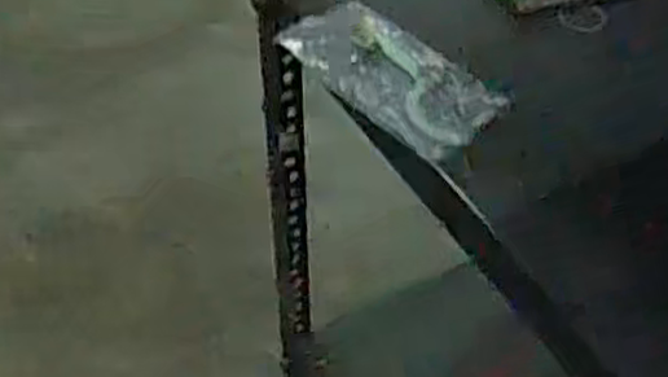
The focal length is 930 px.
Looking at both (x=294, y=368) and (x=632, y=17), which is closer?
(x=632, y=17)

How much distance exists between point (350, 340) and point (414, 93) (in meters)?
0.432

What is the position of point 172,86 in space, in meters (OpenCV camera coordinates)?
(-0.450, -0.291, 2.716)

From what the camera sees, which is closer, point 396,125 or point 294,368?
point 396,125

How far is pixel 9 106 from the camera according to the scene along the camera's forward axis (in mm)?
2479

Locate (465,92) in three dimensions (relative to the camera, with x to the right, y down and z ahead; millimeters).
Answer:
(81, -59, 570)

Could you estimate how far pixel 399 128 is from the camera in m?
0.563

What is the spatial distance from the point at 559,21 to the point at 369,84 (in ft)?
0.507

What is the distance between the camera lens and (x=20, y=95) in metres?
2.538

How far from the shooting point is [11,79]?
2.584 metres

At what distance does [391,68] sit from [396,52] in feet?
0.044

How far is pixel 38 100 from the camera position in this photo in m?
2.528

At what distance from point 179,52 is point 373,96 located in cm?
236.9

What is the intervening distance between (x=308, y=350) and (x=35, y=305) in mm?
976

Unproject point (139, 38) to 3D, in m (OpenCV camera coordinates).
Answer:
(-0.562, -0.440, 2.814)

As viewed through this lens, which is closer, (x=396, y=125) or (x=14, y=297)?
(x=396, y=125)

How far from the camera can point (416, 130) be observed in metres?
0.560

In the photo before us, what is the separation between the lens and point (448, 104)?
22.39 inches

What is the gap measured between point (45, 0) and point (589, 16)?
7.879 ft

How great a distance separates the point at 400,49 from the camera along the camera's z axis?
1.970 feet

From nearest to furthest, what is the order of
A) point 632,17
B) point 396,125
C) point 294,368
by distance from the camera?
point 396,125 → point 632,17 → point 294,368

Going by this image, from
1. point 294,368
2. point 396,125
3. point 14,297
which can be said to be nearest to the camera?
point 396,125

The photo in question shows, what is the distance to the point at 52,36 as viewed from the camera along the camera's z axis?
278.2cm
